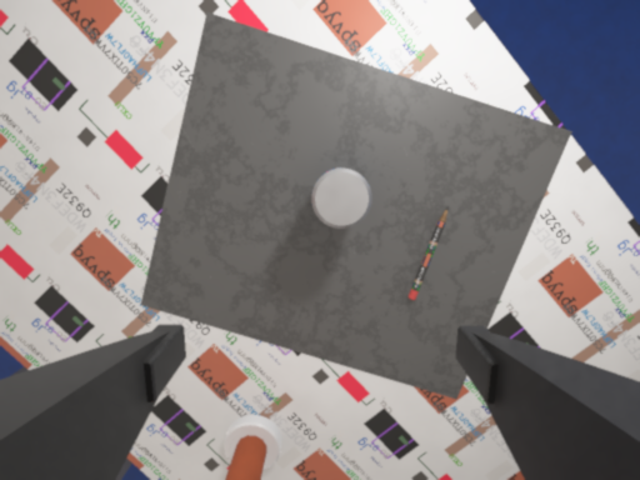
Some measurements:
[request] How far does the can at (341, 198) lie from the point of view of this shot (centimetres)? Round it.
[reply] 41 centimetres.
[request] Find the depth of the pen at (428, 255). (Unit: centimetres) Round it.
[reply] 53 centimetres.
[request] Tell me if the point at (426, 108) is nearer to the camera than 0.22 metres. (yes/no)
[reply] No.
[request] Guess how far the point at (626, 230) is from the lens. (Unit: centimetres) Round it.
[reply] 53 centimetres.
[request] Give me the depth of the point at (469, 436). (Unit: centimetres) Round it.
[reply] 60 centimetres.
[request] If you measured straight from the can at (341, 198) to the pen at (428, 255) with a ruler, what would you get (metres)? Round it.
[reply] 0.19 metres.
